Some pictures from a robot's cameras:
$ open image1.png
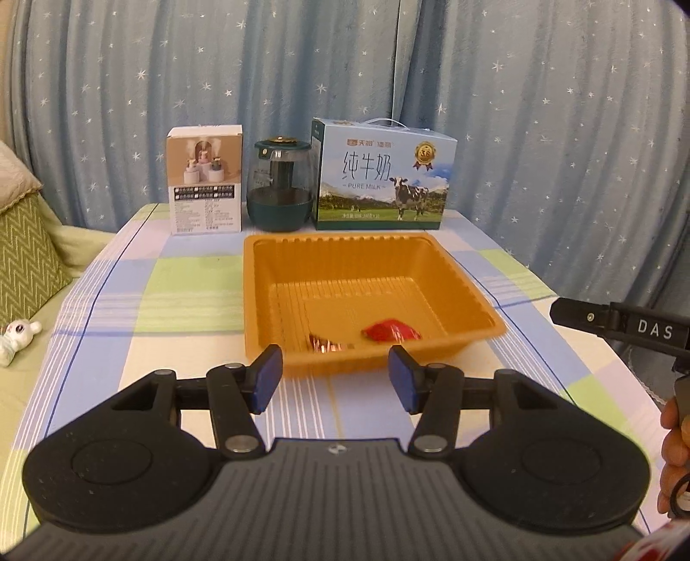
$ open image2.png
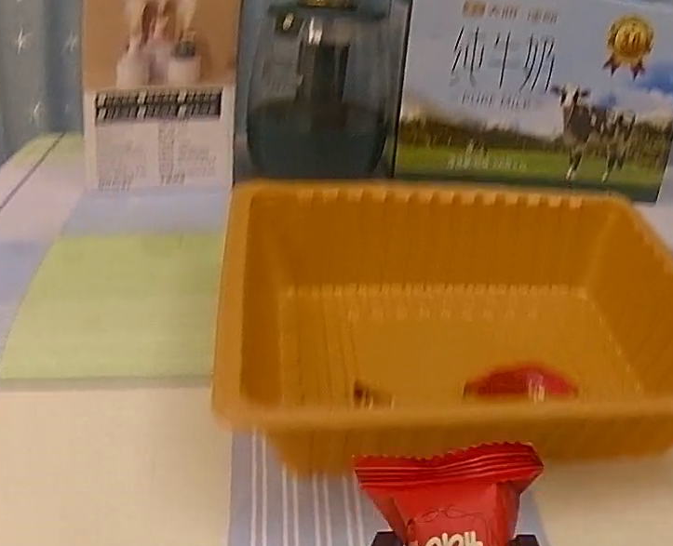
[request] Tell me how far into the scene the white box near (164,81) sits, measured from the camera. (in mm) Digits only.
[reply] 564
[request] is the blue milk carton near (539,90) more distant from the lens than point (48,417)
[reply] Yes
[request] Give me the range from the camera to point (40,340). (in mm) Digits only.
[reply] 411
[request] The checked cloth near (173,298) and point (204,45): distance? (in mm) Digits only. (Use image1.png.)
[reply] 716
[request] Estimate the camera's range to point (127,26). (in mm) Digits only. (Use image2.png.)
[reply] 536
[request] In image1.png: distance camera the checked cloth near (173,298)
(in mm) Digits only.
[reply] 393
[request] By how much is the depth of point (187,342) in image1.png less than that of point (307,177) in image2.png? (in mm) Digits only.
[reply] 270
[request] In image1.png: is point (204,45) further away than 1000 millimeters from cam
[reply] No
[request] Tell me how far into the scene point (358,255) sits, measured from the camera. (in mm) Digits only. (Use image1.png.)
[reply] 450
